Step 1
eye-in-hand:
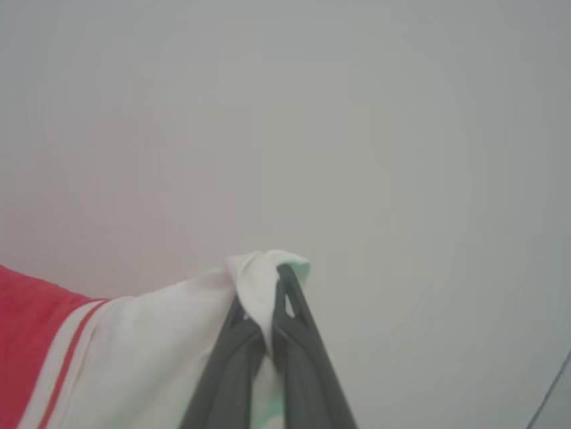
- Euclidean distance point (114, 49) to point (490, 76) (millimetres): 379
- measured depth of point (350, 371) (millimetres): 334
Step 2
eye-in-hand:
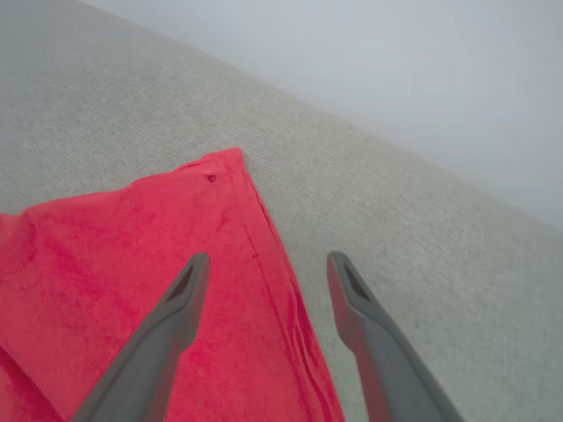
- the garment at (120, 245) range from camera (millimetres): 208
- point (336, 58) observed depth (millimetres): 380
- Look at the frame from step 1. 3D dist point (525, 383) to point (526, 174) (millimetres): 210
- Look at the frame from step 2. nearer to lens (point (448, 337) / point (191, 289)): point (191, 289)
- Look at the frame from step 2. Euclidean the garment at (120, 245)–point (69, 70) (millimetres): 219
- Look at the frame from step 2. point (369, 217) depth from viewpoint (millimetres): 249
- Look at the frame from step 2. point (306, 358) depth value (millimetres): 191
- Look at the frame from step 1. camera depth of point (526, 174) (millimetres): 330
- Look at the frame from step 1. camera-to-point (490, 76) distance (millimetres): 328
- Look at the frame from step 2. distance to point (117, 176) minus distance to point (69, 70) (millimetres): -51
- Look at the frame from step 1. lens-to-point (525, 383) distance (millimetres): 343
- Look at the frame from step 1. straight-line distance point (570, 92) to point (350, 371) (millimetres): 345
